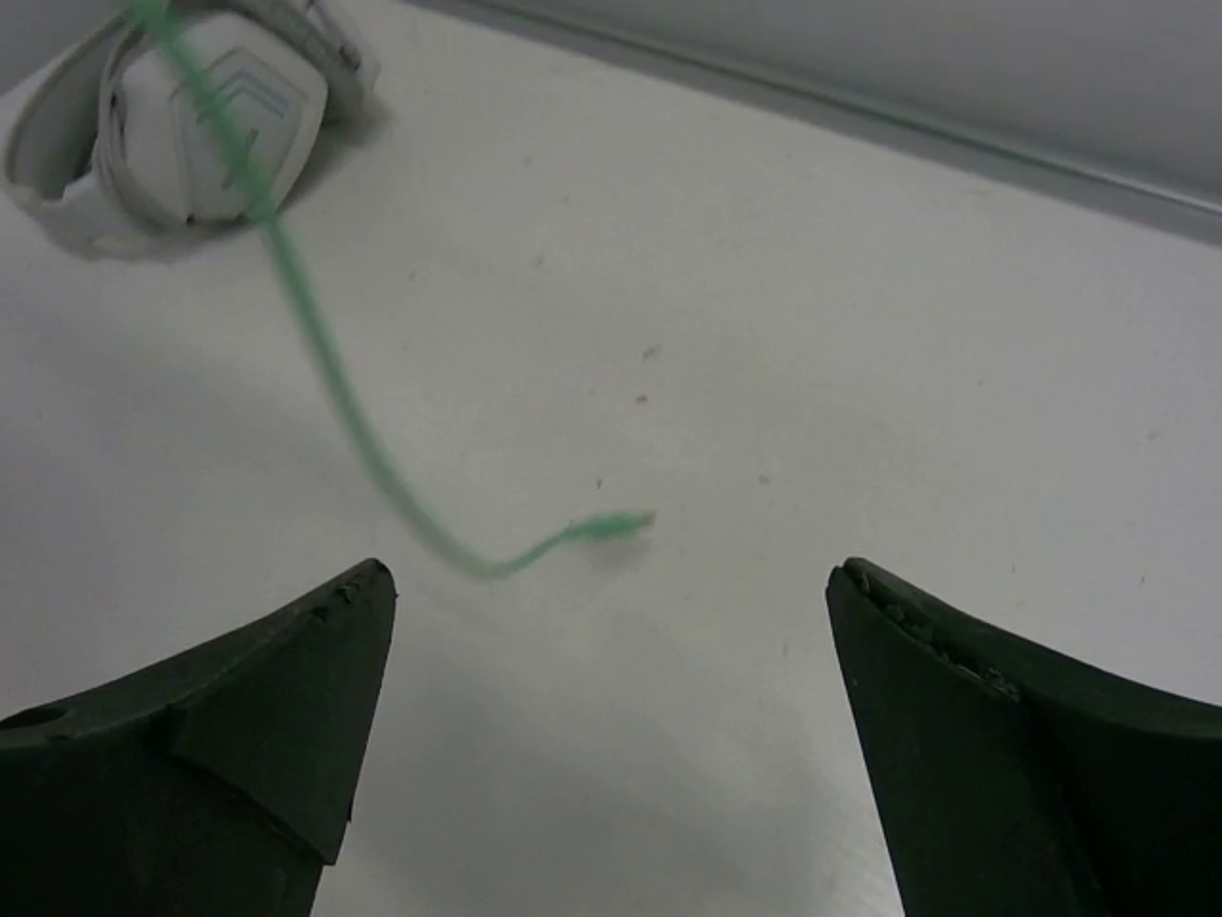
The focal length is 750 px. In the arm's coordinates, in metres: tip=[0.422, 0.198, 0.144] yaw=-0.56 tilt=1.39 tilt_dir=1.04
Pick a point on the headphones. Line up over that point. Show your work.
Headphones: at (111, 157)
Spot straight below the gripper: (668, 739)
Offset right in the image ≈ -0.272 m
Offset up in the image ≈ 0.279 m
Image right, in the arm's axes = (cos(yaw), sin(yaw)) = (cos(-0.56), sin(-0.56)) = (0.847, -0.531)
Image up, in the arm's axes = (-sin(yaw), cos(yaw)) = (0.531, 0.847)
Move = offset right * image right + offset up * image up = -0.272 * (0.847, -0.531) + 0.279 * (0.531, 0.847) = (-0.082, 0.381) m
Goal = tip + move = (0.422, 0.198) + (-0.082, 0.381) = (0.340, 0.579) m
Length of the move = sqrt((-0.082)^2 + 0.381^2) = 0.390 m
Lined up already (within 0.02 m)? 0.390 >= 0.02, so no
